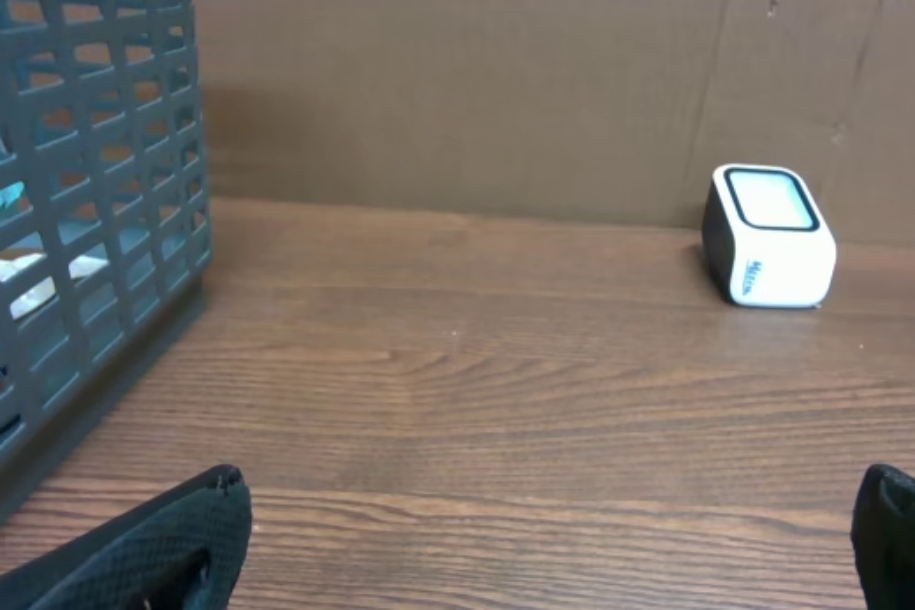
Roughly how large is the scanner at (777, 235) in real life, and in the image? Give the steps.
Real size: about 11.2 cm
Endpoints: (702, 233), (832, 238)
Apparent size = sqrt((832 - 702)^2 + (238 - 233)^2) = 130 px
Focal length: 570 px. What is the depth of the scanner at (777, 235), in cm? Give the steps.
Depth = focal length * real size / apparent size = 570 * 11.2 / 130 = 49.1 cm
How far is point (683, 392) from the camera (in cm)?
38.4
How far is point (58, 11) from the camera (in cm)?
23.8
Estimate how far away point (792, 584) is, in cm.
26.9
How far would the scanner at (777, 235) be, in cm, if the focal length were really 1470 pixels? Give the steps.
Depth = focal length * real size / apparent size = 1470 * 11.2 / 130 = 126.6 cm
